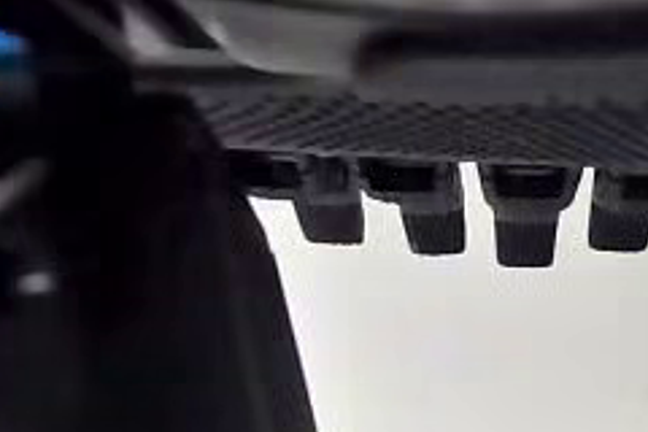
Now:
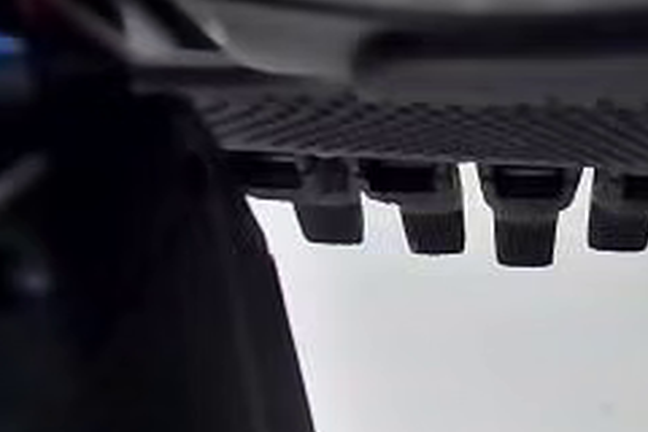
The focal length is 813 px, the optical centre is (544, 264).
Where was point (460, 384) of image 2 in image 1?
[430, 316]
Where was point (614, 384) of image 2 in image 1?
[581, 322]
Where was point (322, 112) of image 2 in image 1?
on the gripper
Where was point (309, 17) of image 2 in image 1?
on the gripper
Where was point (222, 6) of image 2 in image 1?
on the gripper
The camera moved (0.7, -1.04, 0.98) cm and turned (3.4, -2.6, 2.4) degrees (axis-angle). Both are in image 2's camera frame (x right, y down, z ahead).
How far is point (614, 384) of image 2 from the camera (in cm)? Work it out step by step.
Match in image 1: (581, 322)
Lens distortion: small
Corrected for the turn = (581, 322) rotated by (-3.4, 2.6, -2.4) degrees = (622, 369)
Shift in y = 369 - 384 = -15 px
Pixels from centre = 369 - 264 = 105 px
Depth = (focal length × move down - pixels from centre × move ahead) / shift = (813 × (-1.04) - 105 × 0.98) / (-15) = (-845.52 - 102.9) / (-15) = -948.42 / (-15) = 63.2 cm
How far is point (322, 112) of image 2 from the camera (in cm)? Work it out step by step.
Match in image 1: it moves with the camera, so can't triangulate
Estimated depth ≈ 6.7 cm
